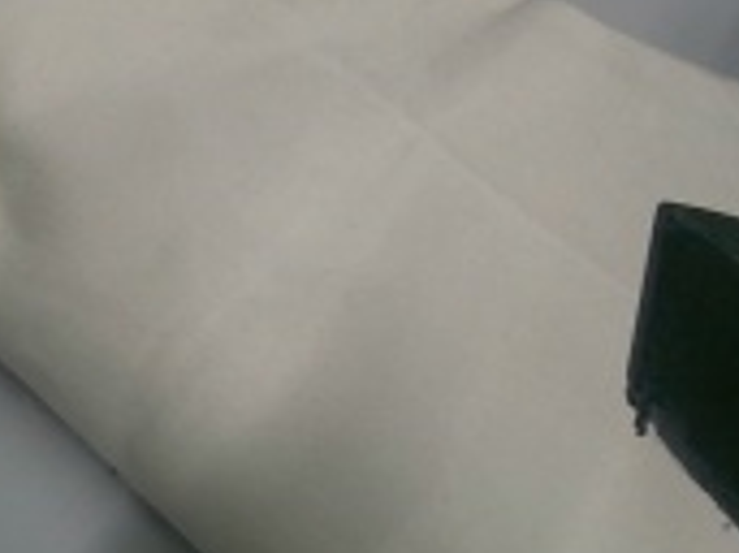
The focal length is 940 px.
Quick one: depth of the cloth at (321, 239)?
162 mm
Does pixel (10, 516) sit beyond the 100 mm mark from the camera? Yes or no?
Yes
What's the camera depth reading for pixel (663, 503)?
157 mm
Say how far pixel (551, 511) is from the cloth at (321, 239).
55 mm
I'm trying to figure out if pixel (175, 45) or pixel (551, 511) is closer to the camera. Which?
Pixel (551, 511)
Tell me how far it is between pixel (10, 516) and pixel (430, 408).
69 mm
